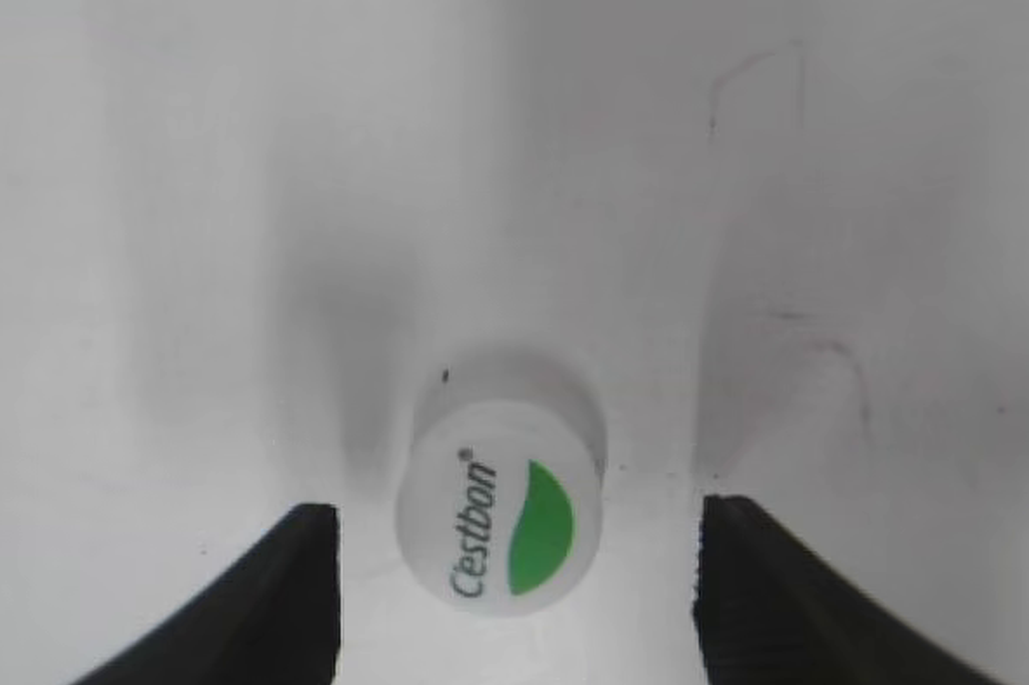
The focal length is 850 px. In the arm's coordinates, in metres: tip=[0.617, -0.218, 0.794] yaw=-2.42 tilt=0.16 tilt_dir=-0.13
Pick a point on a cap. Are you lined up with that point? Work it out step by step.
Cap: pixel (499, 498)
Where the gripper would land: (523, 547)
Offset right in the picture ≈ -0.004 m
Offset up in the picture ≈ 0.008 m
Picture right, in the arm's axes = (cos(yaw), sin(yaw)) = (cos(-2.42), sin(-2.42)) = (-0.751, -0.661)
Picture up, in the arm's axes = (-sin(yaw), cos(yaw)) = (0.661, -0.751)
Move = offset right × picture right + offset up × picture up = -0.004 × (-0.751, -0.661) + 0.008 × (0.661, -0.751) = (0.008, -0.003) m
Goal = tip + move = (0.617, -0.218) + (0.008, -0.003) = (0.625, -0.221) m
Distance to move = √(0.008² + (-0.003)²) = 0.009 m
Lined up (within 0.02 m)? 0.009 < 0.02, so yes
